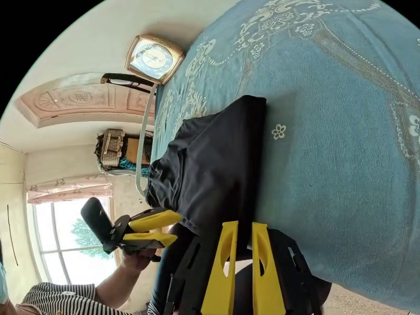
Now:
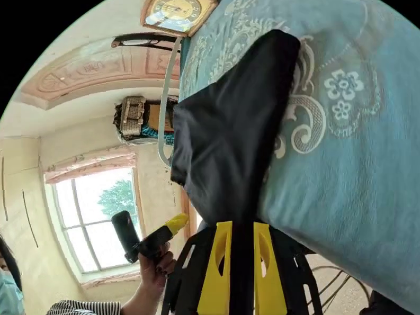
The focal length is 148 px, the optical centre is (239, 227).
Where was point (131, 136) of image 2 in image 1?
[110, 167]
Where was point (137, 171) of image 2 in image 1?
[114, 200]
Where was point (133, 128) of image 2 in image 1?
[112, 159]
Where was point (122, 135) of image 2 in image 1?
[102, 165]
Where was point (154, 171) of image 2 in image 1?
[129, 202]
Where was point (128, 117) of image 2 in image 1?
[109, 148]
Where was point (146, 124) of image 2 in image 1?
[124, 157]
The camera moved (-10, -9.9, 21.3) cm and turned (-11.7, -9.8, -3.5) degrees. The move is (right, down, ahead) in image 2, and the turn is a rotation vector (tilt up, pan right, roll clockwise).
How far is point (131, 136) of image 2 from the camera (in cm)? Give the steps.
In image 1: (110, 167)
Lens distortion: too large to triangulate
Estimated depth ~ 183.2 cm
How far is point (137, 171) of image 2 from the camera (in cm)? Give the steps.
In image 1: (114, 200)
Lens distortion: too large to triangulate
Estimated depth ~ 264.0 cm
